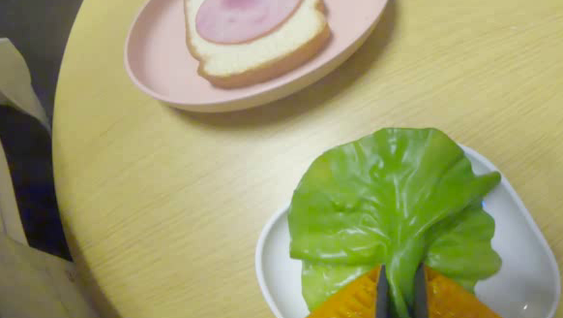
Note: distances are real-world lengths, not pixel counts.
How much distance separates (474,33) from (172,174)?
23.2 cm

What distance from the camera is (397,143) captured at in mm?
139

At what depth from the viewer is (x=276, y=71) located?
0.592 ft

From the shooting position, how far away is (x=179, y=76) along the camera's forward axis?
8.31 inches

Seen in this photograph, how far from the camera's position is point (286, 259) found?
0.15m

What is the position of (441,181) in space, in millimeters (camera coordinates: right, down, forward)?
(70, 12, 127)

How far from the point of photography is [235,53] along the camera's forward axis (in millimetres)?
185

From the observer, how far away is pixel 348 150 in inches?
5.88

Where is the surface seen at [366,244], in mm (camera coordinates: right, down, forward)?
(35, 44, 132)

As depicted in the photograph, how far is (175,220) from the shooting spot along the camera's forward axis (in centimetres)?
18.9

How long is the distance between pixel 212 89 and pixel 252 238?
0.341 feet

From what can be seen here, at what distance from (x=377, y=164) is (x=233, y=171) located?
3.40 inches

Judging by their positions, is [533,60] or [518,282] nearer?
[518,282]

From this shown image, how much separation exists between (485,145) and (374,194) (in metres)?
0.08

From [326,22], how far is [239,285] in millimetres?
179

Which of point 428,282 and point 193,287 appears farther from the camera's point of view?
point 193,287

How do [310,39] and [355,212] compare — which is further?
[310,39]

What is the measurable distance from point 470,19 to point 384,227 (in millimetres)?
182

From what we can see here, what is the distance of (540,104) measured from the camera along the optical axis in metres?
0.14

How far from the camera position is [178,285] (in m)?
0.18

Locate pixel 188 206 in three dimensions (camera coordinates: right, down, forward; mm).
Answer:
(-60, 32, 189)
